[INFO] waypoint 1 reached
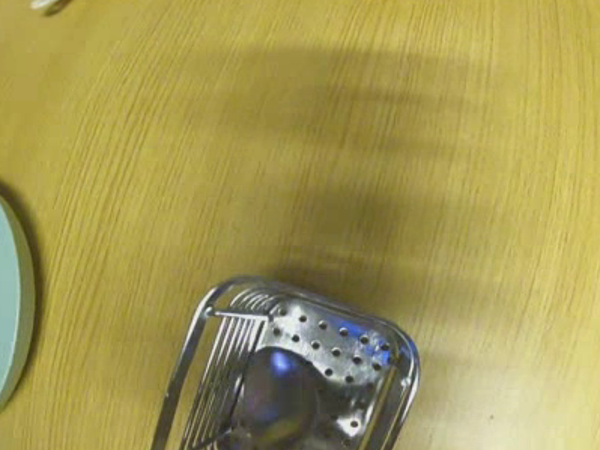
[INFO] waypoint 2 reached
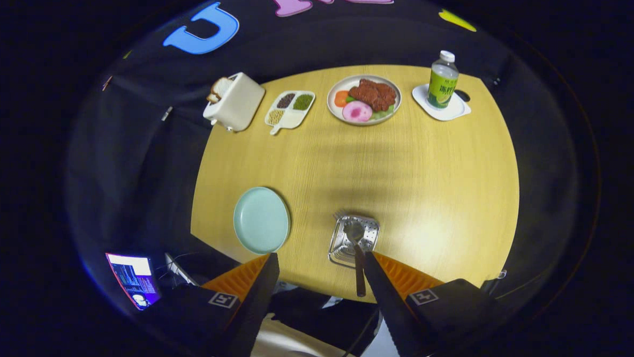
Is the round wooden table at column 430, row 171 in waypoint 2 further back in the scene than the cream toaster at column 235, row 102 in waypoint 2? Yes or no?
no

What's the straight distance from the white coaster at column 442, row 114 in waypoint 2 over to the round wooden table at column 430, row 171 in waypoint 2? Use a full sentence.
The vector from the white coaster at column 442, row 114 in waypoint 2 to the round wooden table at column 430, row 171 in waypoint 2 has a length of 7.3 in.

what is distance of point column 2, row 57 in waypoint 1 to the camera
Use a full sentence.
The estimated depth of point column 2, row 57 in waypoint 1 from the camera is 14.3 in.

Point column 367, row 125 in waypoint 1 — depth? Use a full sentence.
The picture puts point column 367, row 125 in waypoint 1 at a depth of 10.9 in.

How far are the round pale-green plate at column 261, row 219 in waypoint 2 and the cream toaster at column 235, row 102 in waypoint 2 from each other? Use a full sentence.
The segment joining the round pale-green plate at column 261, row 219 in waypoint 2 and the cream toaster at column 235, row 102 in waypoint 2 has a length of 17.9 in.

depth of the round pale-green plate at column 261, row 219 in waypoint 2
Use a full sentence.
The distance between the camera and the round pale-green plate at column 261, row 219 in waypoint 2 comes out to 18.6 in.

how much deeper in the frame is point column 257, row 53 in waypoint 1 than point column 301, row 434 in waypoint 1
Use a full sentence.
Measured from the camera, point column 257, row 53 in waypoint 1 sits behind point column 301, row 434 in waypoint 1 by 3.4 in.

